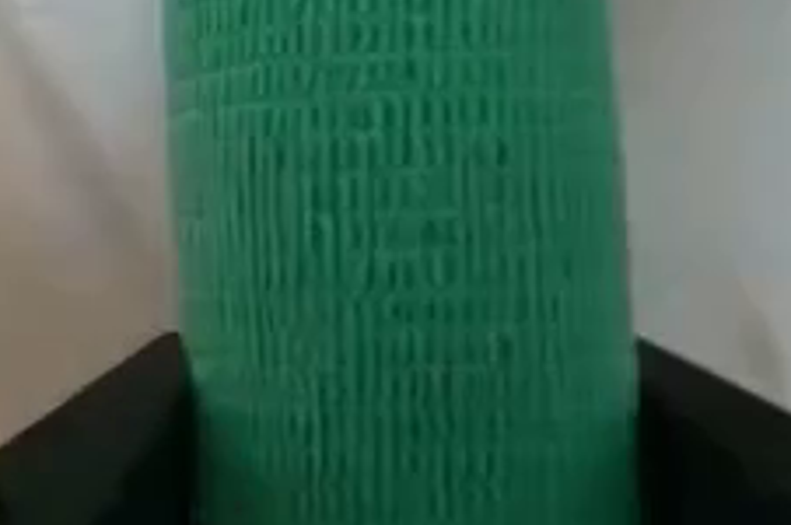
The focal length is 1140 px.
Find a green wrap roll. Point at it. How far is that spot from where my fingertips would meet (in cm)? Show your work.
Where the fingertips would meet: at (398, 376), depth ≈ 10.9 cm
Green wrap roll: at (397, 176), depth ≈ 8.2 cm
Forward = object depth - fingertip depth = 8.2 - 10.9 = -2.7 cm
Right of the fingertips ≈ -0.3 cm
Down from the fingertips ≈ -1.9 cm
Total distance = sqrt(forward^2 + right^2 + down^2) = sqrt((-2.7)^2 + (-0.3)^2 + (-1.9)^2) = 3.3 cm
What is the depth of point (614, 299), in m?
0.09
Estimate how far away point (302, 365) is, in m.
0.08
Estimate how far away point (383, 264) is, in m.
0.08
